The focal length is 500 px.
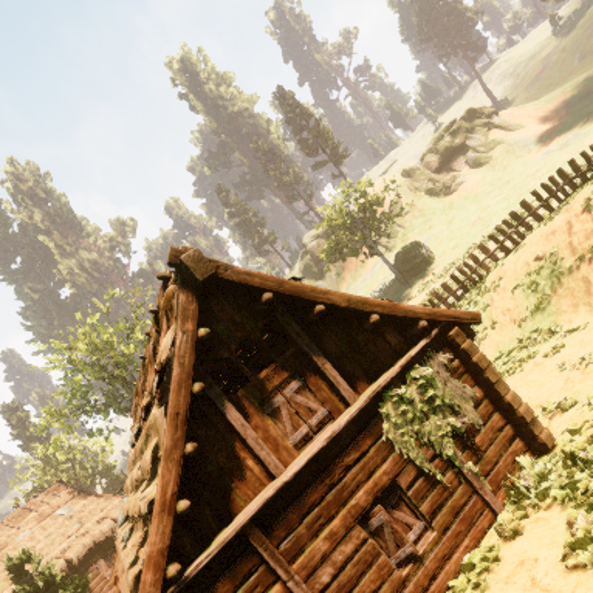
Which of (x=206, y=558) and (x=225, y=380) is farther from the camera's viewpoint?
(x=225, y=380)

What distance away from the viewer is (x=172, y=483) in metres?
7.60

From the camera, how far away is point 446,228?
4800 cm

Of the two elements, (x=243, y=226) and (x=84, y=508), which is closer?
(x=84, y=508)

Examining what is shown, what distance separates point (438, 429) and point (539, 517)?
7.82ft

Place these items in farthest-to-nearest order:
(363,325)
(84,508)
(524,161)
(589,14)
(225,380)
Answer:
(589,14) → (524,161) → (84,508) → (225,380) → (363,325)

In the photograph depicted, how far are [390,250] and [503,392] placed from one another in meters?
44.8

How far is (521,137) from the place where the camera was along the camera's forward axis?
164 ft

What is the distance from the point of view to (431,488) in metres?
9.27

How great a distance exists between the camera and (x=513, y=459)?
400 inches

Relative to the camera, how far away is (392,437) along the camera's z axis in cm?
934

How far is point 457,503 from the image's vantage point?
9.33m

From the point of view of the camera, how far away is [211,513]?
8117 millimetres

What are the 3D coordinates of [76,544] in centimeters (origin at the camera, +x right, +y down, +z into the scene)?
(-1302, 1482, 2880)

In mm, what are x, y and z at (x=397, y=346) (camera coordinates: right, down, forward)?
(2221, 1117, 10671)

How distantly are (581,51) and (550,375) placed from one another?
69.6m

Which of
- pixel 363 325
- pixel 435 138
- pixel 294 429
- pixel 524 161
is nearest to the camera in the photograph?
pixel 294 429

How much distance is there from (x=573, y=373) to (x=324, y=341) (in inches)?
295

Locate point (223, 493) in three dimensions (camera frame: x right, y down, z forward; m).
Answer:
(-1.24, 3.41, 8.31)

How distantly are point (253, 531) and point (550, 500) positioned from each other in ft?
17.8

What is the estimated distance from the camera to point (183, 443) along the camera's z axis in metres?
7.89

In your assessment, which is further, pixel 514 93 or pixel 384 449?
pixel 514 93

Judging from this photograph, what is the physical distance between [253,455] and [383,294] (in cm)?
3873
